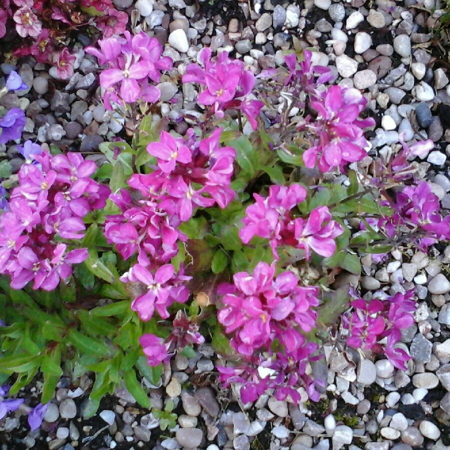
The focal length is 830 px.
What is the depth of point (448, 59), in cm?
75.9
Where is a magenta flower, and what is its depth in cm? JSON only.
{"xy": [337, 129], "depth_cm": 48.9}
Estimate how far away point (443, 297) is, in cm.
71.2
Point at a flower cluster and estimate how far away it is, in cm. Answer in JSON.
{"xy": [167, 214], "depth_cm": 49.7}
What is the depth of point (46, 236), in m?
0.51
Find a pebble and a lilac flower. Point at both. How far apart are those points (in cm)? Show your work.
Pebble: pixel (208, 401), depth: about 67.7 cm
Lilac flower: pixel (37, 416), depth: about 61.9 cm
Difference across the image: about 12.7 cm
Depth difference = 67.7 - 61.9 = 5.8 cm
Distance = sqrt(difference across the image^2 + depth difference^2) = sqrt(12.7^2 + 5.8^2) = 14.0 cm
